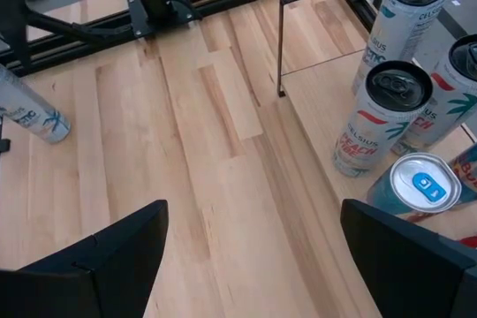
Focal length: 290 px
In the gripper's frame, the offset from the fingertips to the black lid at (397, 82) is 14 centimetres right, 3 centimetres up and 16 centimetres forward.
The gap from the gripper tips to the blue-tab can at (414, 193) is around 19 centimetres.
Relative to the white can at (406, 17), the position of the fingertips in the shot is lower.
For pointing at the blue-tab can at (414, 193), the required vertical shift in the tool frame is down.
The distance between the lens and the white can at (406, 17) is 29 centimetres.
